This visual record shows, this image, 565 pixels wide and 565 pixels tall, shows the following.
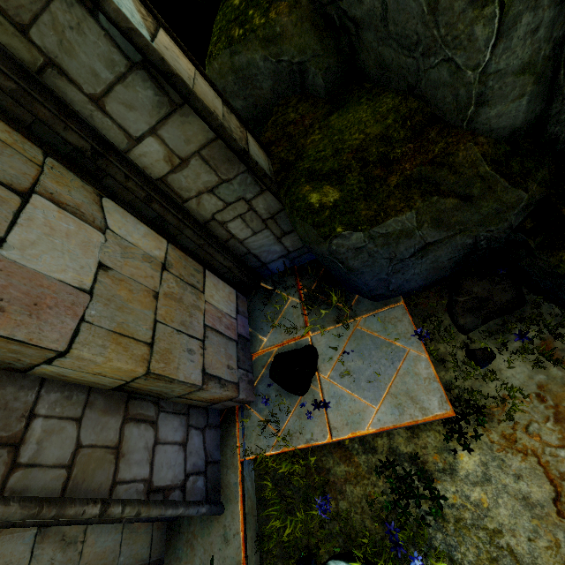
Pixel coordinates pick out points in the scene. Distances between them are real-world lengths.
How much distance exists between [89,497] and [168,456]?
28.9 inches

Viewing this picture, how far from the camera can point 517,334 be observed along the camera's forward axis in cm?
258

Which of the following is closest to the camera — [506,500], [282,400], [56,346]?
[56,346]

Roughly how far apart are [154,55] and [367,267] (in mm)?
2387

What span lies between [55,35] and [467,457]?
4.40 metres

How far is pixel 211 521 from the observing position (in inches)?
117

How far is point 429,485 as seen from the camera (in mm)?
2404

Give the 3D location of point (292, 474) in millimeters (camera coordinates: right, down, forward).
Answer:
(107, 2027, 2982)

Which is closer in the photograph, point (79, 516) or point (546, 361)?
point (79, 516)

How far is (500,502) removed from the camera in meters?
2.19

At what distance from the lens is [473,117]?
2.16m

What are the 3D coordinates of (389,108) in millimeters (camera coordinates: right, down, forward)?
(1009, -1641, 2658)

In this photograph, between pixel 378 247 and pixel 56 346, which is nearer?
pixel 56 346

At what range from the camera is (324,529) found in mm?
2652

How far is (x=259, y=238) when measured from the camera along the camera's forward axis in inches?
142

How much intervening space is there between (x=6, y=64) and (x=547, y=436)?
4.80m

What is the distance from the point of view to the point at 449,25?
1.89 meters

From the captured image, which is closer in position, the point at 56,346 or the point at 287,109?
the point at 56,346

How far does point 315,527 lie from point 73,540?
2.19 m

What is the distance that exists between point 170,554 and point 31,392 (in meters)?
2.45

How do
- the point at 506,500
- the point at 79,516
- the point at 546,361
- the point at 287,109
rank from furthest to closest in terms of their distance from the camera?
the point at 287,109 > the point at 546,361 > the point at 506,500 > the point at 79,516

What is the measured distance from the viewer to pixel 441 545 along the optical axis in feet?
7.35

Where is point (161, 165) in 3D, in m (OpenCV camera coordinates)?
(-1.13, -1.10, 2.65)
